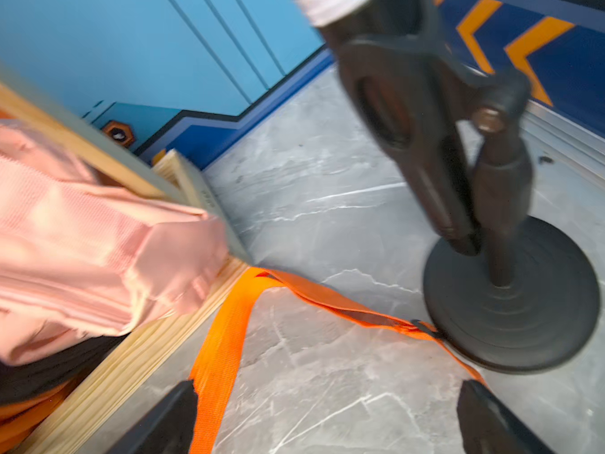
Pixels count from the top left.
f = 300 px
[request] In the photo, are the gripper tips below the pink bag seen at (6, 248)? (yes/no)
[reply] yes
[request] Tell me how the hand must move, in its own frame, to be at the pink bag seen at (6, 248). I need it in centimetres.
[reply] left by 28.3 centimetres, down by 4.8 centimetres, forward by 16.2 centimetres
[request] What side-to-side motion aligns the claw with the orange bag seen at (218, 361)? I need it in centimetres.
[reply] left by 11.1 centimetres
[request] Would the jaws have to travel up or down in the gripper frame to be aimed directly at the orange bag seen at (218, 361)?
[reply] down
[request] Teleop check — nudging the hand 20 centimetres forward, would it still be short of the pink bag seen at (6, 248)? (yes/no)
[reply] no
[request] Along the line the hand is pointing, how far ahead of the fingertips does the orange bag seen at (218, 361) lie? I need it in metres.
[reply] around 0.150 metres
